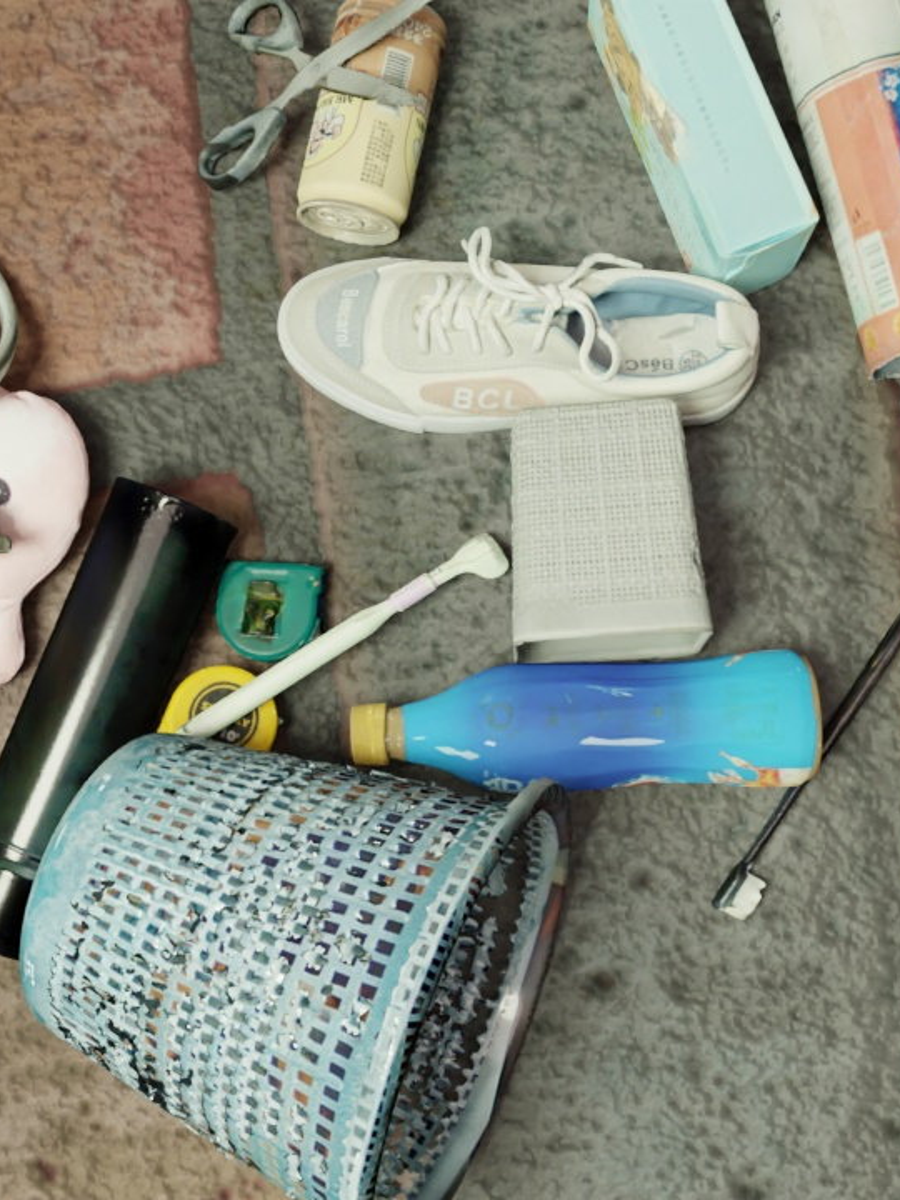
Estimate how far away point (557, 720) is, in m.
0.708
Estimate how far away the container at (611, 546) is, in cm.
73.8
